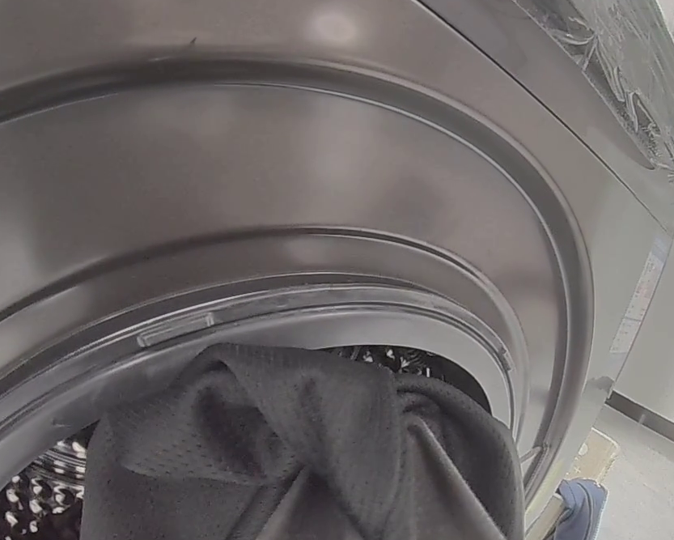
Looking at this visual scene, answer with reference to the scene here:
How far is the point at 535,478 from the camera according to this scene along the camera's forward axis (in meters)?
0.31

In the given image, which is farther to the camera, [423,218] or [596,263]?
[596,263]

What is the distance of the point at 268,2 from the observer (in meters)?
0.09

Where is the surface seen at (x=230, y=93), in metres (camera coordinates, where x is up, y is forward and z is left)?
(0.045, 0.102, 0.029)

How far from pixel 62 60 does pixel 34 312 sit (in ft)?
0.22

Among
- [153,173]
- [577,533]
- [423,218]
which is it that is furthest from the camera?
[577,533]

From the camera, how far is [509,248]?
0.618 ft

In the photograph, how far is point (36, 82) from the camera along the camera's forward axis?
2.89 inches

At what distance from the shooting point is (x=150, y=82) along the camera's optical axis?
0.09m

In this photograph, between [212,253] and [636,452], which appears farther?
[636,452]

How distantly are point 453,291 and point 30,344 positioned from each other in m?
0.15

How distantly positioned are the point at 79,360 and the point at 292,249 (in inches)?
2.75

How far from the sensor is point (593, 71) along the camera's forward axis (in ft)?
0.50

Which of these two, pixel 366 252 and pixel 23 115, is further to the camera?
pixel 366 252

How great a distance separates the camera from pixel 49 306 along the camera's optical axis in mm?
102

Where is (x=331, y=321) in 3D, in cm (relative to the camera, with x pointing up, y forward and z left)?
(-1.7, 14.1, 0.2)

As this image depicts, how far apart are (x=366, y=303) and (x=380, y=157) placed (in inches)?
1.99

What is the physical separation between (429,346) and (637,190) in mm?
175

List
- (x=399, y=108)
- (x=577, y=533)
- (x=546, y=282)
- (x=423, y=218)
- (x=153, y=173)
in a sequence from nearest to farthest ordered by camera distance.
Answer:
(x=153, y=173) → (x=399, y=108) → (x=423, y=218) → (x=546, y=282) → (x=577, y=533)

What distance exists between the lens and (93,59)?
0.250 ft

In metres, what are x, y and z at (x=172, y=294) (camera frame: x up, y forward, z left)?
(-0.008, 0.117, 0.047)

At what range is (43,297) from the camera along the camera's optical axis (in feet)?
0.33

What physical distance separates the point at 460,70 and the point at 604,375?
29.1cm
